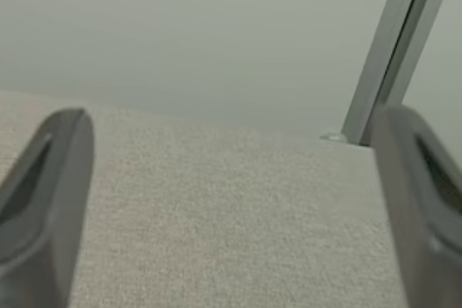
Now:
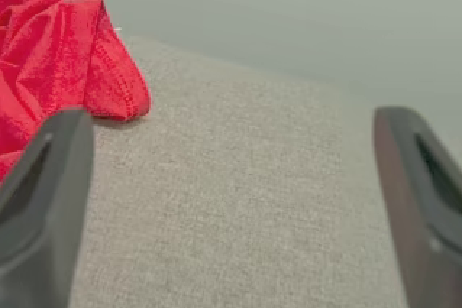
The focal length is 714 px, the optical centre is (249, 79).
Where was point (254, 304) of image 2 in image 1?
out of view
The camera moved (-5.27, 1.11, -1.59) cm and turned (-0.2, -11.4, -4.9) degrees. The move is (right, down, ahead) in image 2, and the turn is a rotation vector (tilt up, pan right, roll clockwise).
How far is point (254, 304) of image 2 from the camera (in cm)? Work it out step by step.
In image 1: out of view, so can't triangulate
Estimated depth ≈ 28.5 cm
